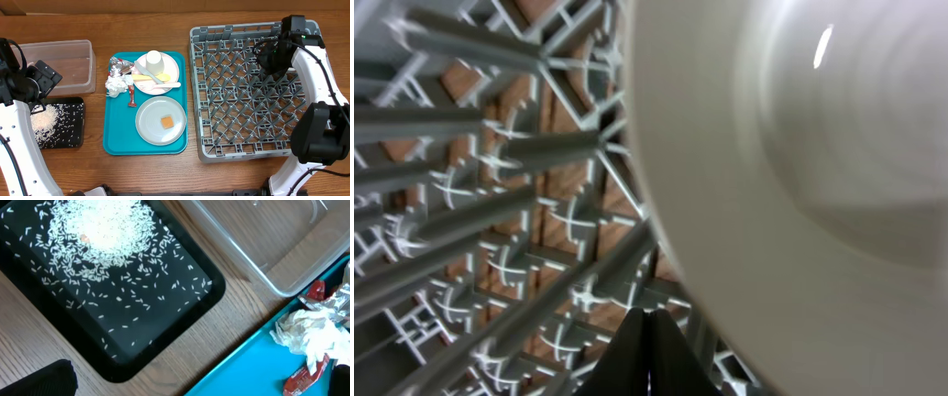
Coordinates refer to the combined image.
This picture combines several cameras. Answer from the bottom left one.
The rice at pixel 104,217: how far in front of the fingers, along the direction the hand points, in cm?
27.3 cm.

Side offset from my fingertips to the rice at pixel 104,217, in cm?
12.7 cm left, roughly.

